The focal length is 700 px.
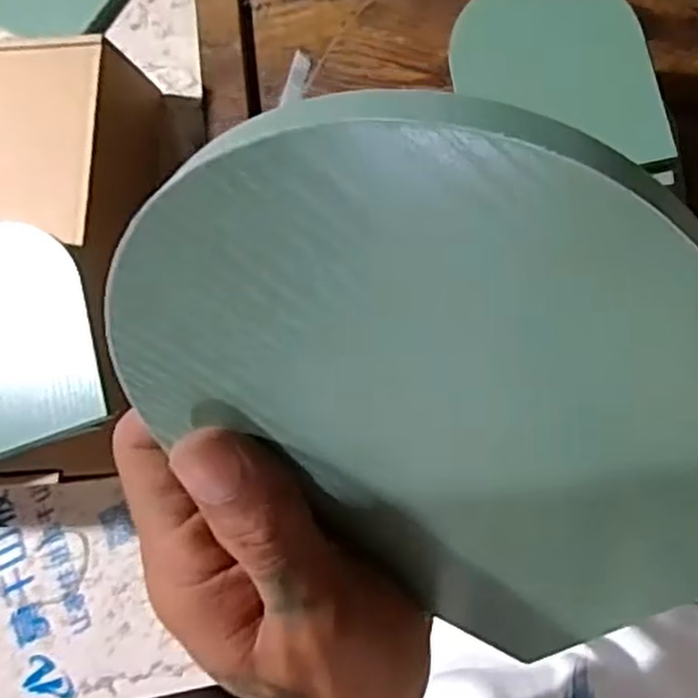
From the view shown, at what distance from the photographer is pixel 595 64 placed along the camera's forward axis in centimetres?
47.5

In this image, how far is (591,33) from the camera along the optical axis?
1.545 ft

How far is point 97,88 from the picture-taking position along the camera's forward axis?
67.4 centimetres

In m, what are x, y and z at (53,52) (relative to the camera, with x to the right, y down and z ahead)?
(-0.245, -0.266, 0.677)

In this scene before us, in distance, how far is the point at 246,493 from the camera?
0.19 m

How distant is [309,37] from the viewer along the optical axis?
28.24 inches

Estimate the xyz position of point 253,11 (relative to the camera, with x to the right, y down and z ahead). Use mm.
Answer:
(-87, -349, 731)

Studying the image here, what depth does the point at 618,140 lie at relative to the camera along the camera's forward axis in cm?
47.8

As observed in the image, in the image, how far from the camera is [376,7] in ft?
2.23

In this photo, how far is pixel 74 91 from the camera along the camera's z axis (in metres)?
0.67

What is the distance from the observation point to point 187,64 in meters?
0.77
